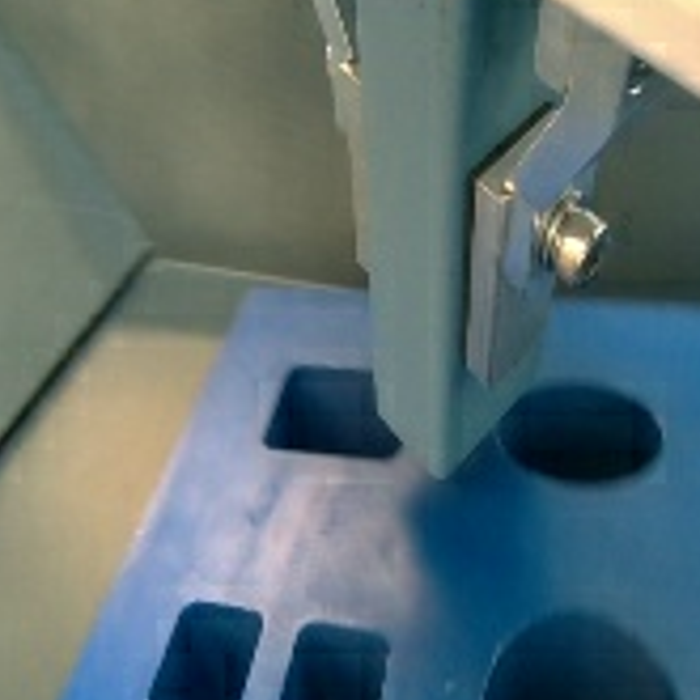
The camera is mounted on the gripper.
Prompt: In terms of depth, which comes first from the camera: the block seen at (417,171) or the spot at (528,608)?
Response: block seen at (417,171)

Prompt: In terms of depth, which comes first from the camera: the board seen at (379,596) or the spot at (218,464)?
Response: board seen at (379,596)

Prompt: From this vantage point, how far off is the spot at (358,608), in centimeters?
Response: 16.1

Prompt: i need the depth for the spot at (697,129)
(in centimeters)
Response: 23.4

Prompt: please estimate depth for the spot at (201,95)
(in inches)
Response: 12.8

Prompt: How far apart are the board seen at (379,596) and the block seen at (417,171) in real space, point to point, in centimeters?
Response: 8.2

